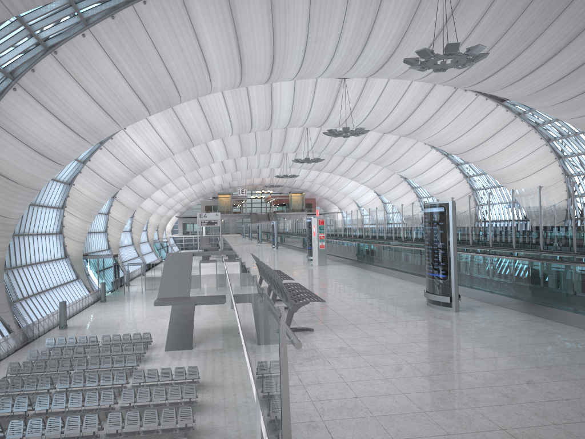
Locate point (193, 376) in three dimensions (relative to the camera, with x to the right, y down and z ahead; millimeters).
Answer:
(-4005, 6373, 20589)

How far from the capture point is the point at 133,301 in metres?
46.6

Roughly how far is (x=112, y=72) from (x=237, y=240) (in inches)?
1446

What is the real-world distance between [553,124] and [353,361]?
4748 centimetres

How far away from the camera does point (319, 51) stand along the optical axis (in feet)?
100

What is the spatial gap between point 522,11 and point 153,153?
3234 centimetres

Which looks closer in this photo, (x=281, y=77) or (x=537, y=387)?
(x=537, y=387)

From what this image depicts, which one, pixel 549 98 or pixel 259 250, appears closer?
pixel 259 250

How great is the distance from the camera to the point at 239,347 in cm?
2749

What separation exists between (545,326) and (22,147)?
2752 cm

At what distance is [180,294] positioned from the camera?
27.4m

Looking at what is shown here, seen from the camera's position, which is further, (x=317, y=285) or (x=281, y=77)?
(x=281, y=77)

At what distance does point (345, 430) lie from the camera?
12.3 ft

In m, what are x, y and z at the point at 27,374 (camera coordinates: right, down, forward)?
(-12.27, 7.17, 23.42)

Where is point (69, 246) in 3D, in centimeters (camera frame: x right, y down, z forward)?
(-2045, 249, 4655)

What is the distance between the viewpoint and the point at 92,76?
26.3 meters

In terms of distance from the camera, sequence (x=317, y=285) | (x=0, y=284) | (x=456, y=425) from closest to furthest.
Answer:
(x=456, y=425), (x=317, y=285), (x=0, y=284)

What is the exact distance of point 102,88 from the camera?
27.2 m

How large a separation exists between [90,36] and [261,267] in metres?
18.9

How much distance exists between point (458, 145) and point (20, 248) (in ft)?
136

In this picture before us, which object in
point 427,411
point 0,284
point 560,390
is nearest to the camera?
point 427,411

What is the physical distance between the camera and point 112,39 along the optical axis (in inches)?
985

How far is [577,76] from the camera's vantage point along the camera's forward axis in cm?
3259
